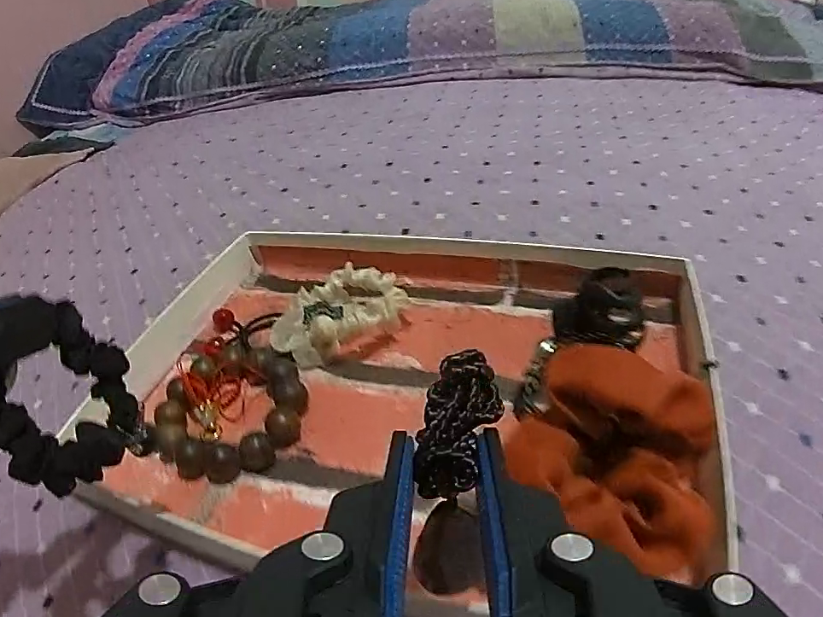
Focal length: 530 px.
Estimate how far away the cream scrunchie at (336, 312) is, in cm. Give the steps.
Actual span ~ 8.6 cm
Edge pixels: (274, 348), (398, 284)
Span in the image = sqrt((398 - 274)**2 + (348 - 284)**2) = 140 px
Depth = focal length * actual span / span in the image = 530 * 8.6 / 140 = 32.6 cm
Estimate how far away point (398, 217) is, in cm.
45.1
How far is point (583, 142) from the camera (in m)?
0.57
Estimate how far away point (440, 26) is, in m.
0.87
